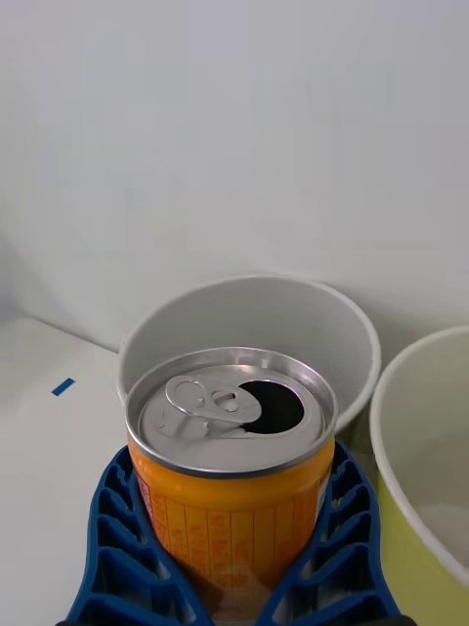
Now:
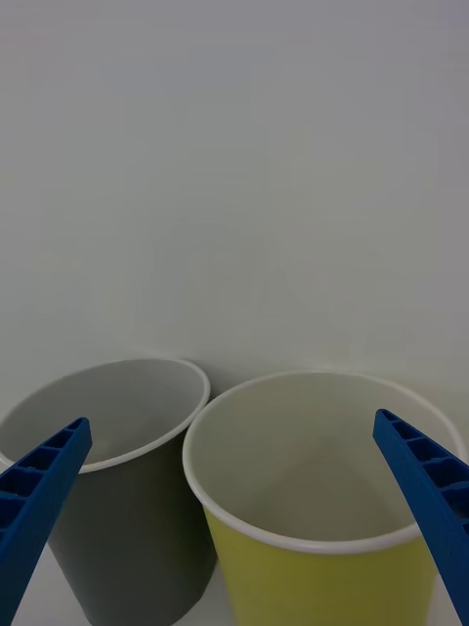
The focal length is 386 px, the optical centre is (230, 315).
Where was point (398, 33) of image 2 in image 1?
out of view
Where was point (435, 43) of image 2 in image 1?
out of view
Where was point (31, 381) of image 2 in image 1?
[127, 282]
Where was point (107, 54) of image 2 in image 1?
out of view
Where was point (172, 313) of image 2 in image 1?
[322, 223]
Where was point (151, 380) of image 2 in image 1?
[282, 304]
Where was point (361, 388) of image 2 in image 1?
out of view
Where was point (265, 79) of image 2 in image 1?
out of view
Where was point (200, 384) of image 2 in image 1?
[363, 327]
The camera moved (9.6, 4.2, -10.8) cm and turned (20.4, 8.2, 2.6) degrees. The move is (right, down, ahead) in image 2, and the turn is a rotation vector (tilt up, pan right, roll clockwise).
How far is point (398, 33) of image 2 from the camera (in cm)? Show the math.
In image 1: out of view, so can't triangulate
Depth ~ 29.0 cm
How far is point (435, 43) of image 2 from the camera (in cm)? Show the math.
In image 1: out of view, so can't triangulate
Depth ~ 28.3 cm
